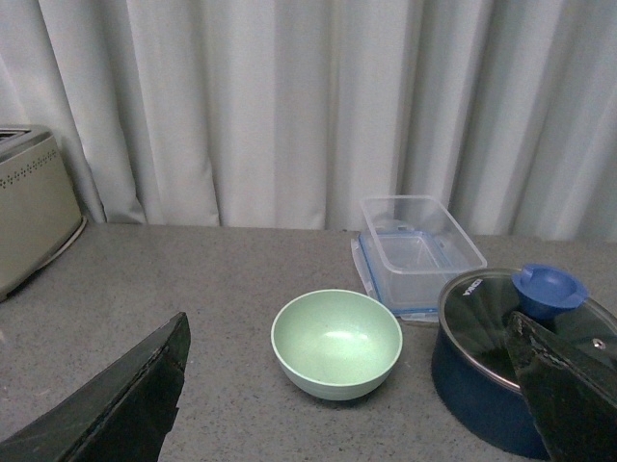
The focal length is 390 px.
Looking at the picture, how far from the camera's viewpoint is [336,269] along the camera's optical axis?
1.960 ft

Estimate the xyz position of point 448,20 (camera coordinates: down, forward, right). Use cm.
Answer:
(-30.3, 53.4, 19.6)

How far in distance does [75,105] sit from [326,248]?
1.453 ft

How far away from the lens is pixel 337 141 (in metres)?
0.634

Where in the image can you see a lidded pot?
(511, 376)

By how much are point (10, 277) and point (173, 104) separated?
1.111 feet

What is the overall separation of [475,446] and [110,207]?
66.4cm

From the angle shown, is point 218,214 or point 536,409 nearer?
point 536,409

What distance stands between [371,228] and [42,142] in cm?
51.9

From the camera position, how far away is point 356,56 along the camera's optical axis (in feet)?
1.820

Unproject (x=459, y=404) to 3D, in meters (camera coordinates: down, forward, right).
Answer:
(0.162, 0.365, 0.144)

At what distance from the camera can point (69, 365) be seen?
43.5 centimetres

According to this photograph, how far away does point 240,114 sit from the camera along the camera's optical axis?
596 mm

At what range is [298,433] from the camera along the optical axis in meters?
0.364

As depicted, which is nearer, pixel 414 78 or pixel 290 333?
pixel 290 333

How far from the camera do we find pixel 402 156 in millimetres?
647

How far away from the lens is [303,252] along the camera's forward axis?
2.095ft

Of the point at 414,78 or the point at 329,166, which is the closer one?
the point at 414,78
